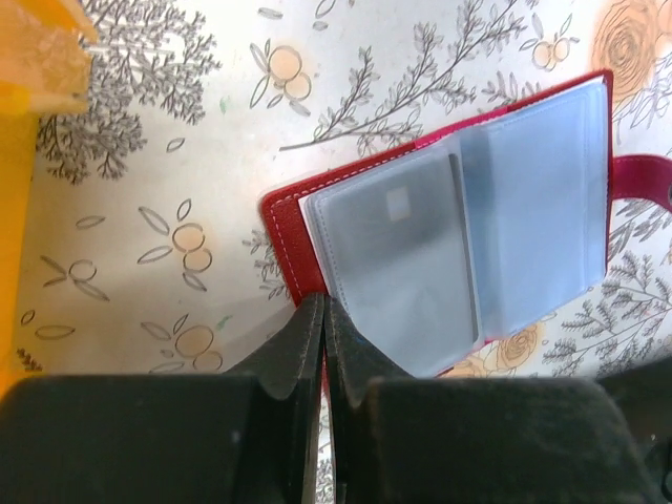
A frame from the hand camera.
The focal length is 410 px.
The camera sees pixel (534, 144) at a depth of 0.165 meters.
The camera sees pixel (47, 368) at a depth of 0.125 meters.
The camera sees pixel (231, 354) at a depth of 0.147 meters.
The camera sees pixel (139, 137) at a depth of 0.116 meters.
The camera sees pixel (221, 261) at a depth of 0.136 meters.
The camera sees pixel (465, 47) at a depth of 0.146 meters.
